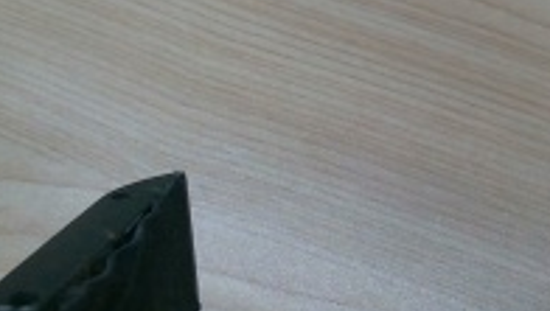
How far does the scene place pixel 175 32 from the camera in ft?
0.59

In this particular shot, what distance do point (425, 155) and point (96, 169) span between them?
8.4 cm

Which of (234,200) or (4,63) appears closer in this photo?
(234,200)

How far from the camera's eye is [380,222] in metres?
0.15

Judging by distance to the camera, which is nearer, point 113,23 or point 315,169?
point 315,169

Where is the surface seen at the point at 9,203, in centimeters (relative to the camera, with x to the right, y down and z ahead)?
(-6.5, 1.2, 16.7)

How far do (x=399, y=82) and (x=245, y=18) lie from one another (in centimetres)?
4.9

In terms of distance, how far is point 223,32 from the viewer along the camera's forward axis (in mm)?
179

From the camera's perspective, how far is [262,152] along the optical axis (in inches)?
6.32

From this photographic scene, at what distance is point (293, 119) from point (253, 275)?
0.04 meters

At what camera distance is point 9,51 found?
7.39 inches

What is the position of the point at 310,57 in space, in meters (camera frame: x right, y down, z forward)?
(0.010, -0.027, 0.170)

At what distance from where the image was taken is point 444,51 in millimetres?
164

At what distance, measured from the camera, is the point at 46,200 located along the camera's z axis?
0.17 meters

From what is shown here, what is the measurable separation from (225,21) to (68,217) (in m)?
0.07

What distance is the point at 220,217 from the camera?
155 mm

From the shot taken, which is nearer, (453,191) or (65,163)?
(453,191)

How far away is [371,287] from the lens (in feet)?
0.46

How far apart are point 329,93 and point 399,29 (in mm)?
28

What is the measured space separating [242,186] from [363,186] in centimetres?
3.0

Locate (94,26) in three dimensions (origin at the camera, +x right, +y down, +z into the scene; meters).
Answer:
(-0.050, -0.037, 0.187)
